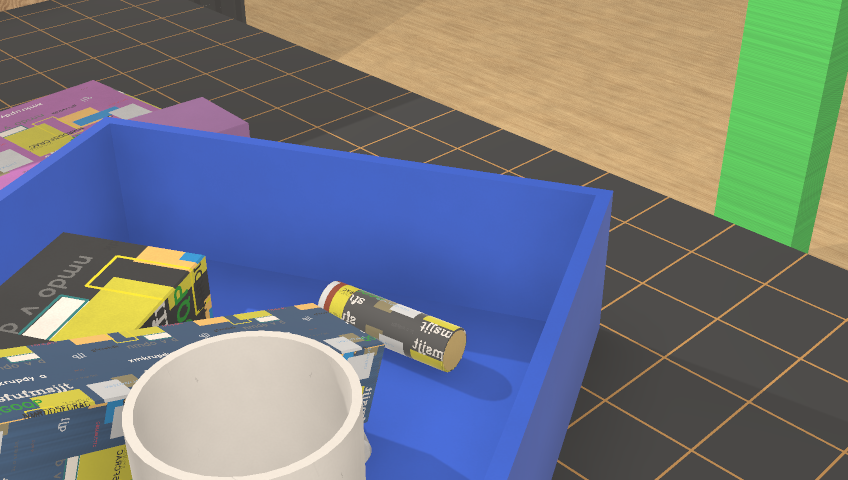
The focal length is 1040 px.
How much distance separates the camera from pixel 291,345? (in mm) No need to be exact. 332 mm
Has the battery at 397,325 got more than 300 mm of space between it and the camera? Yes
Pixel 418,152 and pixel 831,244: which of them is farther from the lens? Pixel 831,244
